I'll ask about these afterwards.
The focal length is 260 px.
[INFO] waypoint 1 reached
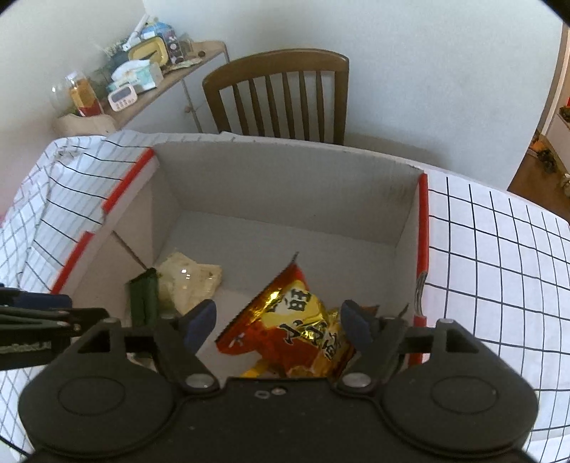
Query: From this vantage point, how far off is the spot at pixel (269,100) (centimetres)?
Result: 78.7 centimeters
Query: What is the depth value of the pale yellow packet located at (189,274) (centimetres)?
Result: 24.2 centimeters
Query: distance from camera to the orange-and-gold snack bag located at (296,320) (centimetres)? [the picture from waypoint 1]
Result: 17.7 centimeters
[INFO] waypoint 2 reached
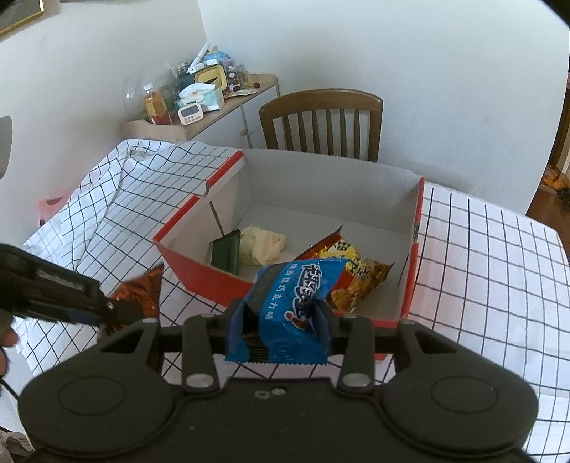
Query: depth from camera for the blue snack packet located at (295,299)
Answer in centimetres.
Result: 12.4 centimeters
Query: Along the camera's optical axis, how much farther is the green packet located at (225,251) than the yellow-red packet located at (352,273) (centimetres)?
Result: 7.8 centimeters
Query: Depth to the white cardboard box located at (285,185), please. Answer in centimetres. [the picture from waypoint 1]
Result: 25.5 centimeters
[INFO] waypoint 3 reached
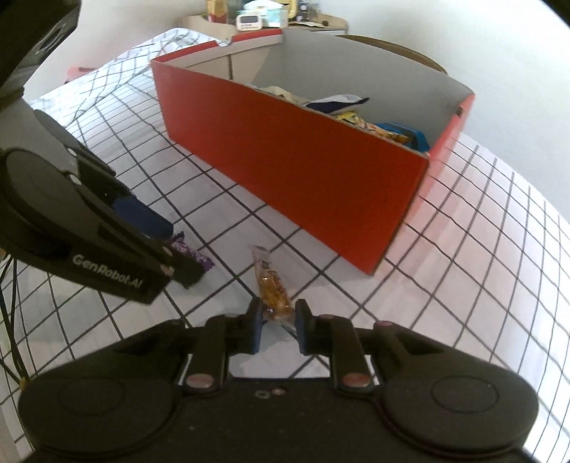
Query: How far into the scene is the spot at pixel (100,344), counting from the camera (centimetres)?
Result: 15.1 centimeters
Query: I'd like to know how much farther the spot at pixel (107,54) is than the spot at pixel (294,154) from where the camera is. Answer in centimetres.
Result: 40.9 centimeters
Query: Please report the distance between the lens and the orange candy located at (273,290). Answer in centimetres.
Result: 14.8 centimeters
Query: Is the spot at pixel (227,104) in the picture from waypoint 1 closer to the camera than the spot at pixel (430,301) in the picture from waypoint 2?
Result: No
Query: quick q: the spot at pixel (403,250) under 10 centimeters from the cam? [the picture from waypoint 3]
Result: No
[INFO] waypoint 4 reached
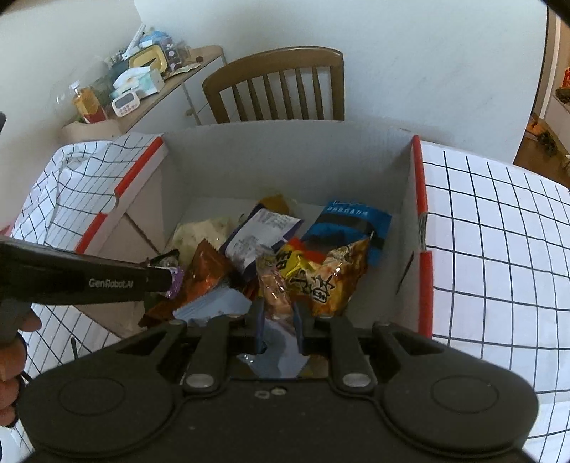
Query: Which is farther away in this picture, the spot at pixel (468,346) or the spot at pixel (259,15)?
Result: The spot at pixel (259,15)
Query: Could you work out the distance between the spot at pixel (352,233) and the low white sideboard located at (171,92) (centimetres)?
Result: 74.2 centimeters
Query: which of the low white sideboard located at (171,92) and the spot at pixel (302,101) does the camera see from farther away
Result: The spot at pixel (302,101)
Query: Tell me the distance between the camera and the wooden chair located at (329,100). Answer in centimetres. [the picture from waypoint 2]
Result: 84.3 centimeters
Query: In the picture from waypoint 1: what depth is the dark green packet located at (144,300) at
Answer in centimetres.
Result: 23.3 centimeters
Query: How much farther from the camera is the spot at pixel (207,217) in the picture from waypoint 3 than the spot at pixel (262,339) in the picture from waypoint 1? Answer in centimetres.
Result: 4.4 centimeters
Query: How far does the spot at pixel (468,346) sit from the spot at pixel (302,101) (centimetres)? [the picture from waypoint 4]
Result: 86.9 centimeters
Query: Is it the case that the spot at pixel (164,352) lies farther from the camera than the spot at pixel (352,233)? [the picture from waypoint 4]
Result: No
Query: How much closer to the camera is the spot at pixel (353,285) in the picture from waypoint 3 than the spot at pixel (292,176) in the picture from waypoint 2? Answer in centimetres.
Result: 21.1 centimeters
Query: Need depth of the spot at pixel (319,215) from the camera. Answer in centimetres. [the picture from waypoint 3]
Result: 18.5 centimeters
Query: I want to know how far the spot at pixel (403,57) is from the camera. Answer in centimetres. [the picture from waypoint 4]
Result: 69.1 centimeters
